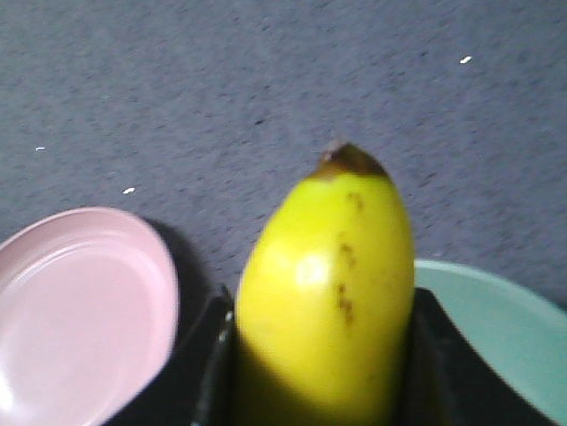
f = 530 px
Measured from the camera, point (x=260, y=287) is 93 mm away.
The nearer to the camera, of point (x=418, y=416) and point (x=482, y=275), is point (x=418, y=416).
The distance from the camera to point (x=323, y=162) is 99 mm.
